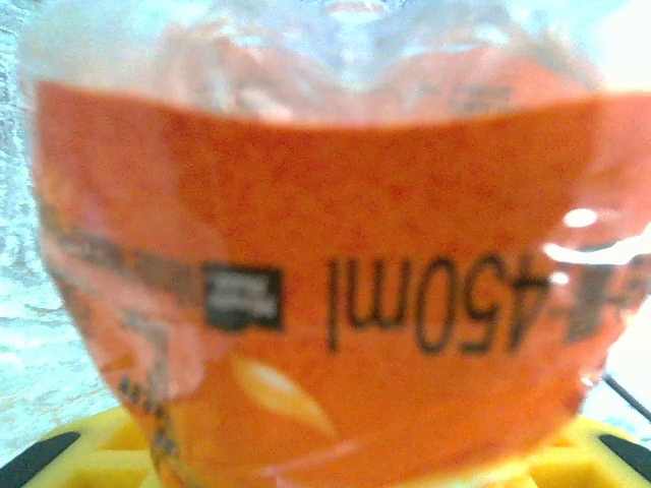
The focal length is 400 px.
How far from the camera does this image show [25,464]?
0.184 ft

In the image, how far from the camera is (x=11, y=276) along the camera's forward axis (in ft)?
0.978

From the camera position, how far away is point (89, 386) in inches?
12.34

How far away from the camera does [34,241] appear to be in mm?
319

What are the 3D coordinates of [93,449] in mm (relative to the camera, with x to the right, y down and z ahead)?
(-36, 31, 60)

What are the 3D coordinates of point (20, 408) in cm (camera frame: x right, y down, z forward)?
(-21.6, 11.4, 27.5)

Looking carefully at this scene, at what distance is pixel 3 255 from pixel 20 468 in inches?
12.56

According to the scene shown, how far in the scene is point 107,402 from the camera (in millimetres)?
320

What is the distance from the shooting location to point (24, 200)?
0.324m

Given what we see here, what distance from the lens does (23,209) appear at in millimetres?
321

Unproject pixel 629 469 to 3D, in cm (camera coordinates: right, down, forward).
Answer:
(4.0, 3.0, 5.4)

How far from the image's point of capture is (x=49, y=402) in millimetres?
289

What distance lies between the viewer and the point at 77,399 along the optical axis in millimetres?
304
